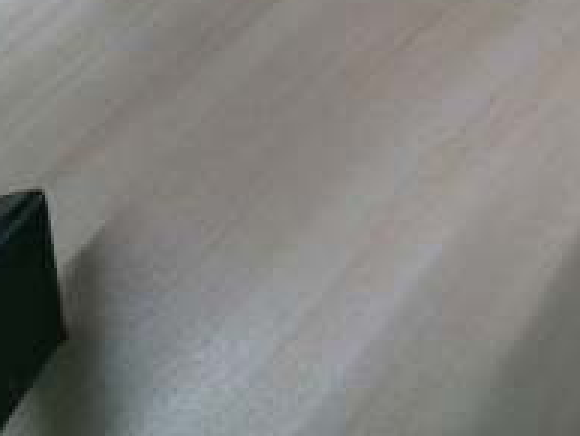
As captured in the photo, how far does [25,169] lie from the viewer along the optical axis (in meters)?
0.110

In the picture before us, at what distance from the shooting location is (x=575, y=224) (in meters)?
0.103

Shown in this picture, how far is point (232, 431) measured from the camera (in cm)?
9.3

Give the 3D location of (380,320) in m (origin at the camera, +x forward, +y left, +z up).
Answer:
(0.098, -0.014, -0.015)

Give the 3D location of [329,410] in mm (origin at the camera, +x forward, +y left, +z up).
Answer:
(94, -6, -27)

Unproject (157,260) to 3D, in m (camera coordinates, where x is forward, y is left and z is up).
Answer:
(0.103, 0.021, -0.006)

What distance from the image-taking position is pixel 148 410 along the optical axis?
95 mm

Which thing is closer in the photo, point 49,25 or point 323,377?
point 323,377

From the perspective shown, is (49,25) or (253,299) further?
(49,25)

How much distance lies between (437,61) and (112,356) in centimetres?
7.4

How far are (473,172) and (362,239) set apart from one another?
2.2cm

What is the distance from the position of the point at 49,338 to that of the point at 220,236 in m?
0.030

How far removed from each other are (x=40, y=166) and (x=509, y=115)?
8.1 centimetres

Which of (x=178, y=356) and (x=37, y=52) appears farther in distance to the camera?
(x=37, y=52)

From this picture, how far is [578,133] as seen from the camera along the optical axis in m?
0.109

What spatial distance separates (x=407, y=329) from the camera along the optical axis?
98 mm

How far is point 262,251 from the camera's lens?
4.06 inches

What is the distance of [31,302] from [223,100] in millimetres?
50

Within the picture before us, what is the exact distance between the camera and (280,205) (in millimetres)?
106

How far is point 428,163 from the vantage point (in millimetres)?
108

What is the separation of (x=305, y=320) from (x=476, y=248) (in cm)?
2.9
